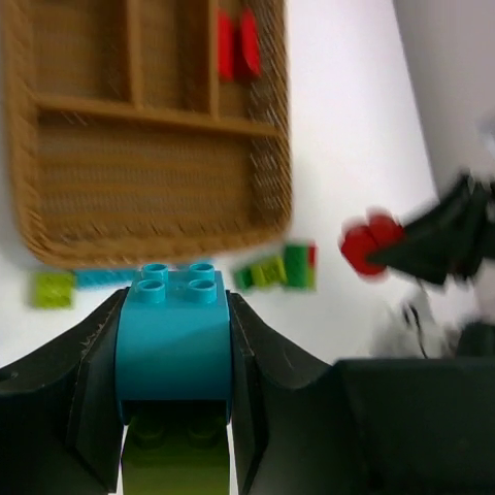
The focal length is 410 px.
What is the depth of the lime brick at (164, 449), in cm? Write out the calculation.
True span ≈ 2.7 cm
Edges: (124, 449), (227, 449)
Span in pixels = 227 − 124 = 103 px
Distance = focal length × true span ÷ span in pixels = 410 × 2.7 ÷ 103 = 10.7 cm
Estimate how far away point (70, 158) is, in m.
0.360
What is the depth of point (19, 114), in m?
0.286
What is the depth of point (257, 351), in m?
0.088
